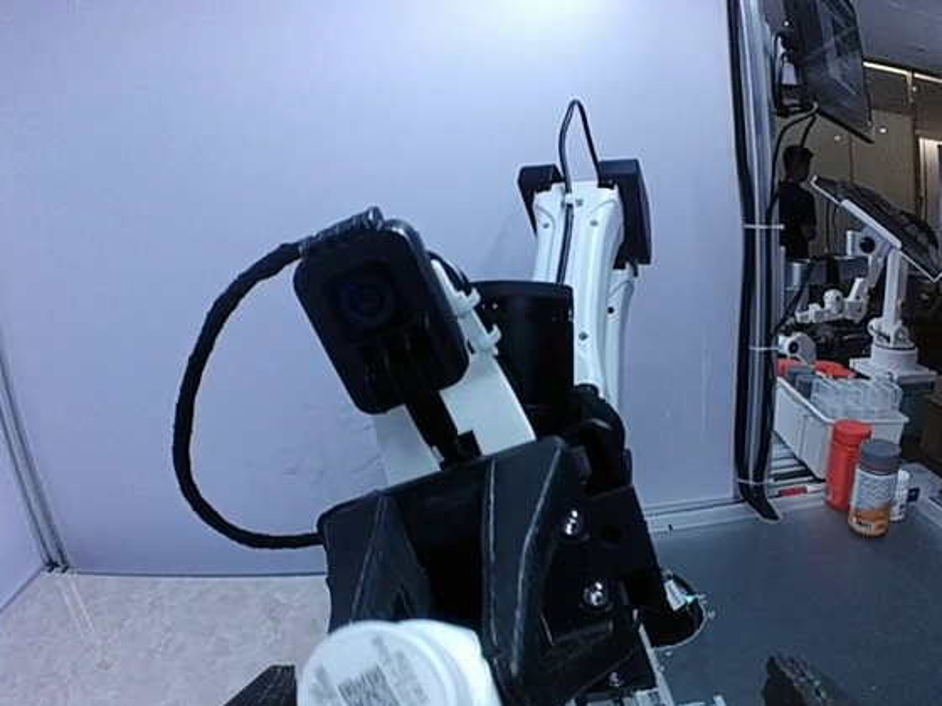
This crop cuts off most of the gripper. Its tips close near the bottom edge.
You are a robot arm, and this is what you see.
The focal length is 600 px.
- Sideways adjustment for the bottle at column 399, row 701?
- Looks like 1.9 centimetres left.
